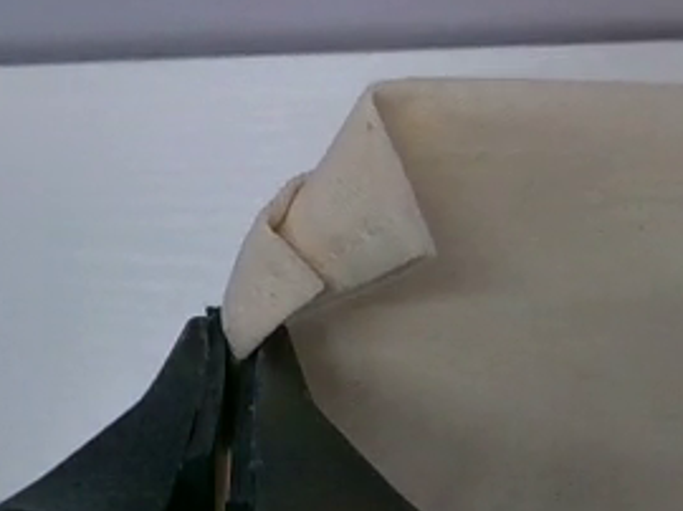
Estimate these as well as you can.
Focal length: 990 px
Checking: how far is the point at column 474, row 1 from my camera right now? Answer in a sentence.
From the viewpoint of this photo, the point at column 474, row 1 is 255mm away.
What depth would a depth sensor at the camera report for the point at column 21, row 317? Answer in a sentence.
The point at column 21, row 317 is at a depth of 274mm.
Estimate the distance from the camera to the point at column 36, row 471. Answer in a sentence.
From the lens, the point at column 36, row 471 is about 264mm away.
